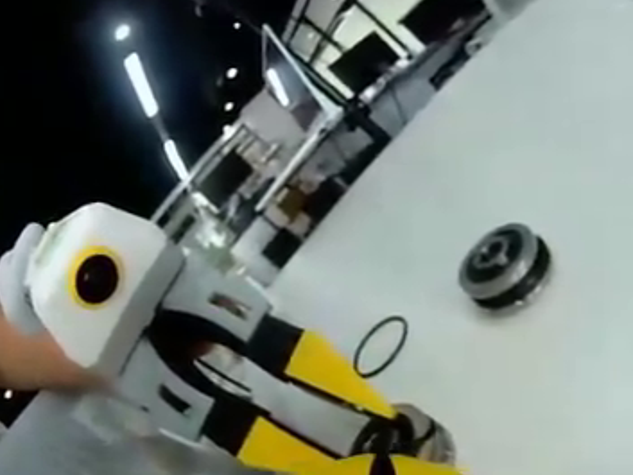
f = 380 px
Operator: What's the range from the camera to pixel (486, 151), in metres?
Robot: 0.302
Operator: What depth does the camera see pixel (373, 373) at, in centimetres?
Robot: 20.1
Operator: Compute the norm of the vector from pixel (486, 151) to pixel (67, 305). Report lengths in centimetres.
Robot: 31.9
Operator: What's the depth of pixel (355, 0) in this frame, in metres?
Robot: 3.594
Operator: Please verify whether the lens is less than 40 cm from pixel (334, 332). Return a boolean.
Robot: true
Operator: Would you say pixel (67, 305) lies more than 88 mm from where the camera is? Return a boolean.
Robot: true
